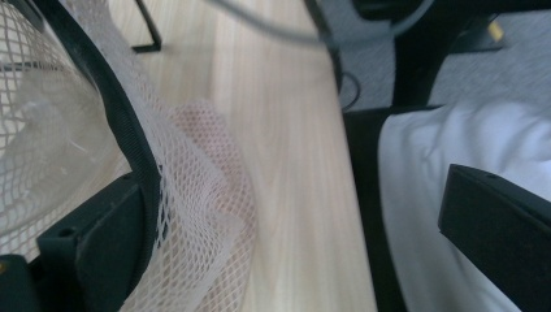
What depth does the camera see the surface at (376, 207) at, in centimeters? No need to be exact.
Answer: I'd say 29 cm.
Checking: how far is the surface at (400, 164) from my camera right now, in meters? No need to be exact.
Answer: The surface at (400, 164) sits about 0.30 m away.
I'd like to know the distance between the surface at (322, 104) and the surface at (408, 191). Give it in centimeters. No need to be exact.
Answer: Just about 12 cm.
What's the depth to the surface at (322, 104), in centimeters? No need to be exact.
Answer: 28 cm or so.
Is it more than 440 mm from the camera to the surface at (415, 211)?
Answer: No.
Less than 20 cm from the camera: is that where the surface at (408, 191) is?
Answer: No.
